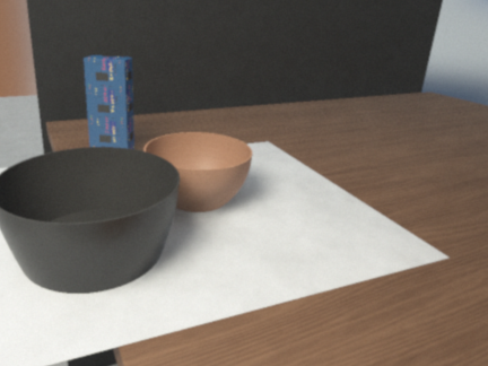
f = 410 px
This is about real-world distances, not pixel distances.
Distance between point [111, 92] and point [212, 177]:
27.8 cm
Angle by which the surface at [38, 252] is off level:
79 degrees
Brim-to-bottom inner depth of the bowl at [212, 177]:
7.2 cm
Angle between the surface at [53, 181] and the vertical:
11 degrees
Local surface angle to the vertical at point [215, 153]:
15 degrees
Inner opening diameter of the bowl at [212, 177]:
14.8 cm
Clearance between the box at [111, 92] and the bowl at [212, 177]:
10.9 cm
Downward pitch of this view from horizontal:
25 degrees
